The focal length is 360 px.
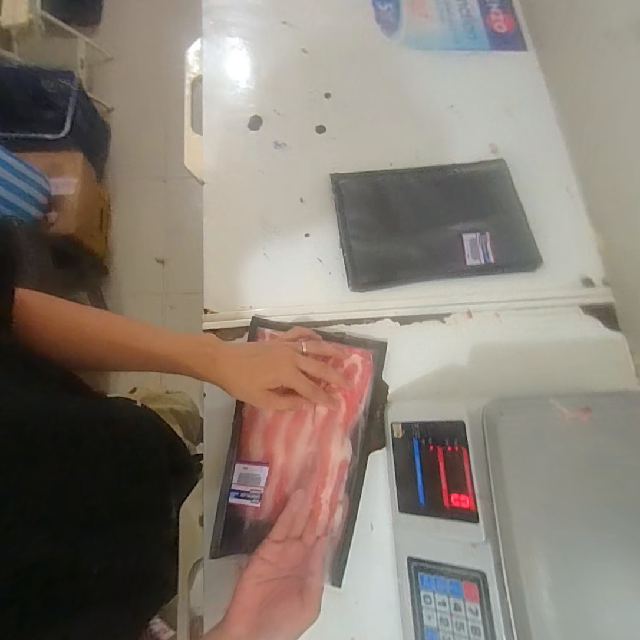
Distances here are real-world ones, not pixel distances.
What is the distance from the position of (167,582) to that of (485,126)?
852 millimetres

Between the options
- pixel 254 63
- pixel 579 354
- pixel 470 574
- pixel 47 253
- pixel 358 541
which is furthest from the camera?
pixel 47 253

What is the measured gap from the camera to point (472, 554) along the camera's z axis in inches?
15.92

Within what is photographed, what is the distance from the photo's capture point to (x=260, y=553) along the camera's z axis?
0.394 meters

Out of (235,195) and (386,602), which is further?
(235,195)

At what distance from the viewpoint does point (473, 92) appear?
2.146ft

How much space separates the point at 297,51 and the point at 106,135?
1545 millimetres

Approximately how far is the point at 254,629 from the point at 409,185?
618mm

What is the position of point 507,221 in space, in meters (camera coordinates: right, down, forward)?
(0.302, -0.159, 0.586)

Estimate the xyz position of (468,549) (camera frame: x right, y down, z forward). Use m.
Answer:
(0.166, 0.258, 0.408)

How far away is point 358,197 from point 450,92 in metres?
0.283

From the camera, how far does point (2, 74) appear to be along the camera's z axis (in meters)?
1.516

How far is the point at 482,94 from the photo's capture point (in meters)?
0.650

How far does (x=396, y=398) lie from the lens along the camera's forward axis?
0.502 m

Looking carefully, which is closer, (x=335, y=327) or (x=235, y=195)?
(x=335, y=327)

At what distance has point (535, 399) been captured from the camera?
409mm

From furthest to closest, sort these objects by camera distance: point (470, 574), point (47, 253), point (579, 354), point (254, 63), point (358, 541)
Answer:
1. point (47, 253)
2. point (254, 63)
3. point (579, 354)
4. point (358, 541)
5. point (470, 574)

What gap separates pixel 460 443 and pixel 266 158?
529mm

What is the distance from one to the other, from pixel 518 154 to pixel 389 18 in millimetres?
369

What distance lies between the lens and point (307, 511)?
42.1 centimetres

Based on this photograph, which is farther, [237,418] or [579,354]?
[579,354]

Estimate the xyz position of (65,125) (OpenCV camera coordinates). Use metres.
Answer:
(-1.236, -0.945, 1.721)

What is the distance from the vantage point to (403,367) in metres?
0.529
